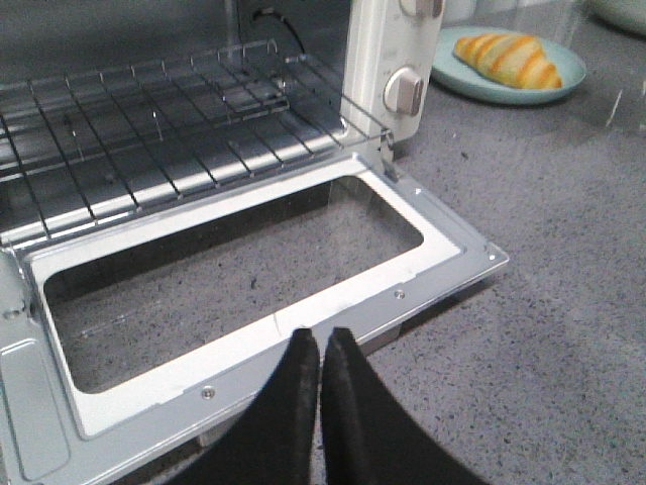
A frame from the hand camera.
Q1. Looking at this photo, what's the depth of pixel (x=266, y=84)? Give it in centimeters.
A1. I'd estimate 47.3 centimeters.

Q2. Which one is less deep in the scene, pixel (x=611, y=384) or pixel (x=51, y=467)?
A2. Pixel (x=51, y=467), I think.

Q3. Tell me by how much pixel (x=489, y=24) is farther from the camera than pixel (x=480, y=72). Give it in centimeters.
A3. Close to 15.3 centimeters.

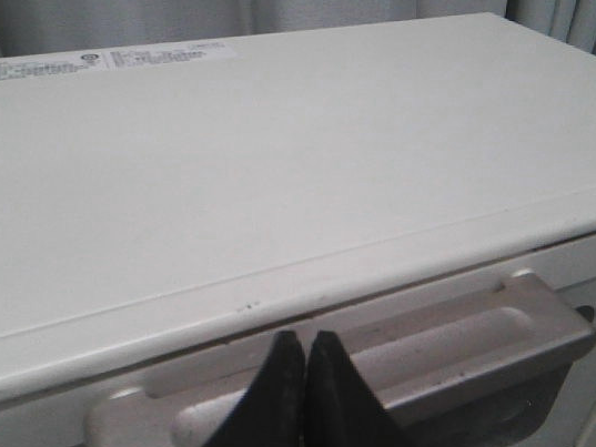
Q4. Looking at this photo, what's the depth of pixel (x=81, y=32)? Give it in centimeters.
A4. I'd estimate 36.0 centimeters.

